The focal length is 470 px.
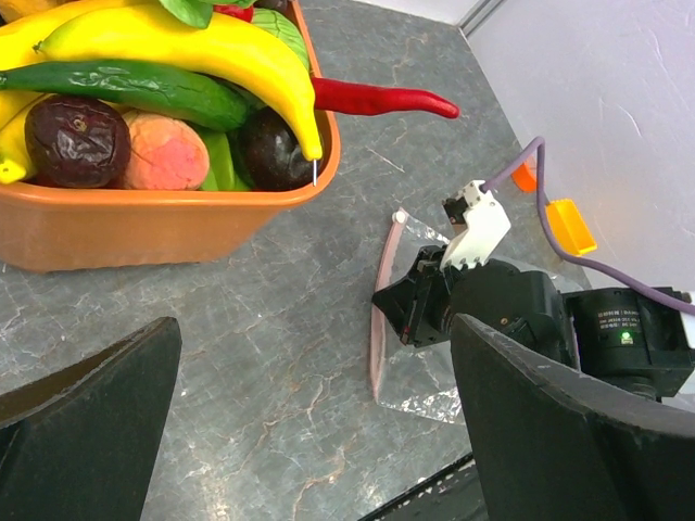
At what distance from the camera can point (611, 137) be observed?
81.9cm

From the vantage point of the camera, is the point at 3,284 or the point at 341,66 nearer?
the point at 3,284

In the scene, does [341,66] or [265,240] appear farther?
[341,66]

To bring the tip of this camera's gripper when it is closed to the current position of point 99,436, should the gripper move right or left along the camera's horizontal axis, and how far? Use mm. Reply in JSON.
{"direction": "left", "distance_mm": 38}

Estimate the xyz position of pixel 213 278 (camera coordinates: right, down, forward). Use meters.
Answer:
(-0.132, 0.018, 0.452)

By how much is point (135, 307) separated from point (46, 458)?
0.355 m

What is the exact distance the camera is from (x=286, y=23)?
1.189 ft

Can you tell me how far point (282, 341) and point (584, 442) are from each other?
0.409m

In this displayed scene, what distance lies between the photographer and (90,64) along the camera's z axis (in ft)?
0.758

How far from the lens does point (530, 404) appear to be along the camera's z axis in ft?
0.304

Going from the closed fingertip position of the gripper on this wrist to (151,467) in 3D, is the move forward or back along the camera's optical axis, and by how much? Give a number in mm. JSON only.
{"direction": "back", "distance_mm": 29}

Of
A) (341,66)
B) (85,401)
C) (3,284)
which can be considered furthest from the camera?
(341,66)

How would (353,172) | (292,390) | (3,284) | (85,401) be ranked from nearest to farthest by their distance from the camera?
(85,401) → (3,284) → (292,390) → (353,172)

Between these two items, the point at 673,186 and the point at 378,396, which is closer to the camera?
the point at 378,396

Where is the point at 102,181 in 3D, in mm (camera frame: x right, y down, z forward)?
(-131, -42, 242)

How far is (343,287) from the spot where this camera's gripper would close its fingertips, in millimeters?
389

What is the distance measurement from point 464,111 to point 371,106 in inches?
22.72

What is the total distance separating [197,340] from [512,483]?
0.362 metres

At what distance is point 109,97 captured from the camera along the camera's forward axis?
23.9 cm

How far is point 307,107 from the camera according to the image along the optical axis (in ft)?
0.997

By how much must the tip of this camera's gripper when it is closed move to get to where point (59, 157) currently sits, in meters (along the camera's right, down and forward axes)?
(-0.132, -0.070, 0.075)

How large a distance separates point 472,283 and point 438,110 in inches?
5.25

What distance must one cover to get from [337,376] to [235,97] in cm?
29.7

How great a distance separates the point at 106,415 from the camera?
93 mm

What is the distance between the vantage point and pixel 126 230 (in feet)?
0.999

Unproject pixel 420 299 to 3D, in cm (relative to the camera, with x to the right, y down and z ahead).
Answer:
(6.8, 3.6, 44.8)

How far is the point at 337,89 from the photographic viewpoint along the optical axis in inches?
12.81
